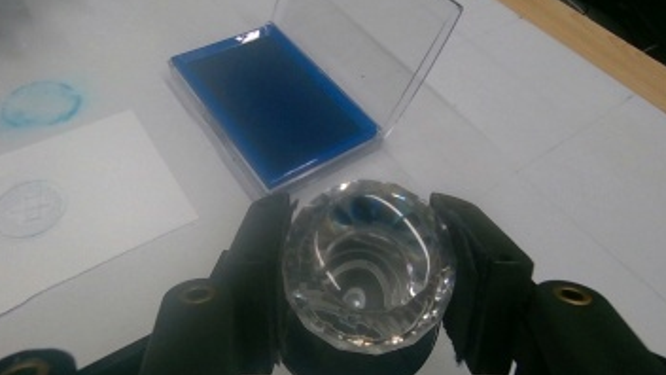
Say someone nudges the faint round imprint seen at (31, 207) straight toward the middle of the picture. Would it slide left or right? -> right
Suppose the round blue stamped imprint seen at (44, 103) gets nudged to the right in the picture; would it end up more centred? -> yes
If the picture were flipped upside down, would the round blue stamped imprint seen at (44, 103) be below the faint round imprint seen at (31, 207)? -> yes
